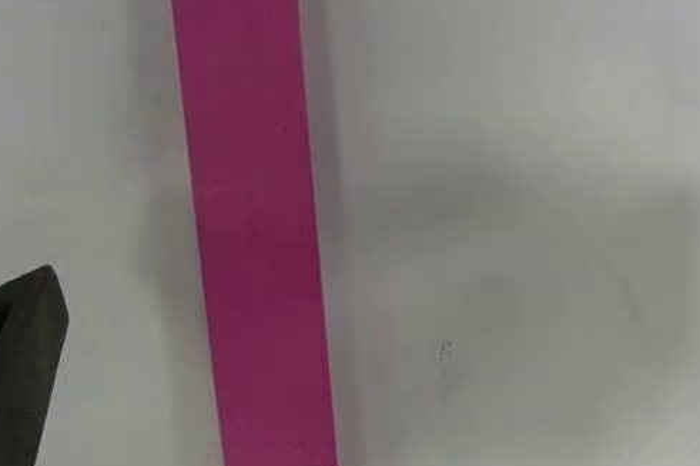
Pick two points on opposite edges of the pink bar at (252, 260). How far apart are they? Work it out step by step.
Real span ≈ 1.8 cm
Edges: (200, 265), (319, 255)
Span in pixels = sqrt((319 - 200)^2 + (265 - 255)^2) = 119 px
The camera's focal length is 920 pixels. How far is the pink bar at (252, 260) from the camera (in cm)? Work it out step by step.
Depth = focal length * real span / span in pixels = 920 * 1.8 / 119 = 13.9 cm
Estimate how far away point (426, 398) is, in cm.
15.3
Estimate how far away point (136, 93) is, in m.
0.138
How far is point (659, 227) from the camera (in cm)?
15.2
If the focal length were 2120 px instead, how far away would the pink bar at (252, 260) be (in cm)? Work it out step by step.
Depth = focal length * real span / span in pixels = 2120 * 1.8 / 119 = 32.1 cm
